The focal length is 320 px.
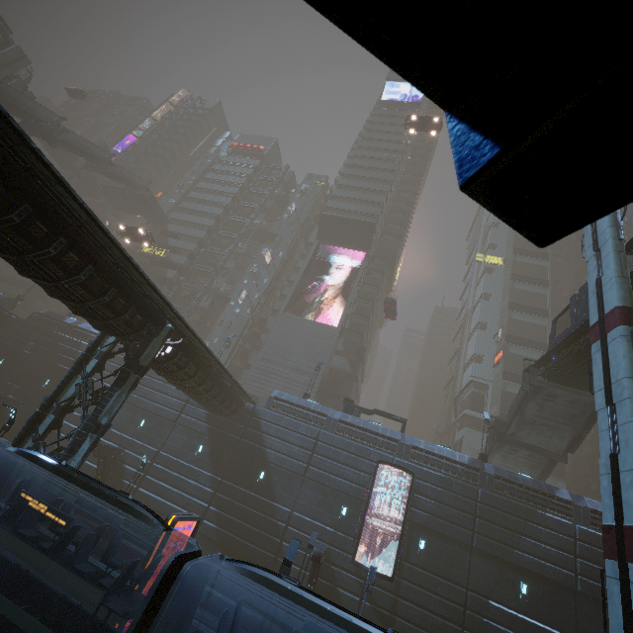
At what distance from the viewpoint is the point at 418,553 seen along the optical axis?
69.0 feet

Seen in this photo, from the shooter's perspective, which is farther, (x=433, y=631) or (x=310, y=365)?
(x=310, y=365)

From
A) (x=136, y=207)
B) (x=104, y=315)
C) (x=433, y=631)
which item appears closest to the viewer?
(x=104, y=315)

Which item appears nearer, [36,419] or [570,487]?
[36,419]

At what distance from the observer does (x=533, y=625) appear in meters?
18.6

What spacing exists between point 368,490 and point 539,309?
41.6m

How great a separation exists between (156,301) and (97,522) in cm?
2065

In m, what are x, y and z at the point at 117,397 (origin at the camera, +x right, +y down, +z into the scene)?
(-9.51, 3.85, 15.11)

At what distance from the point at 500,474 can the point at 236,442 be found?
20.3m

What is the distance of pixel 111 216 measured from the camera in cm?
6425

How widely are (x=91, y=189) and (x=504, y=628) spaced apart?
83.0 metres

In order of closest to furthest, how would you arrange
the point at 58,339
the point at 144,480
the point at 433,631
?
the point at 433,631 → the point at 144,480 → the point at 58,339

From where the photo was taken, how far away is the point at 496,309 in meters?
52.2

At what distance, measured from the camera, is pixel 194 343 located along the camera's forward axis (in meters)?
18.6

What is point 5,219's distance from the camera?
353 inches

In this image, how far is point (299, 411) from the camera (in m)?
27.2

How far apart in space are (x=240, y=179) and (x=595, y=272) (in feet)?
191

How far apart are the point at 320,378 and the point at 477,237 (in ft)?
192

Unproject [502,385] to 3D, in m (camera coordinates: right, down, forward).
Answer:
(25.29, 9.33, 42.94)

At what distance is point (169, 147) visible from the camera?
74.6m

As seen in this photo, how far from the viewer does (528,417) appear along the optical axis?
2584 cm

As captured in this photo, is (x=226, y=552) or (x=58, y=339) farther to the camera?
(x=58, y=339)

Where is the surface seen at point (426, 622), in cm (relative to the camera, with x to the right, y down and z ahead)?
(665, 1847, 1909)
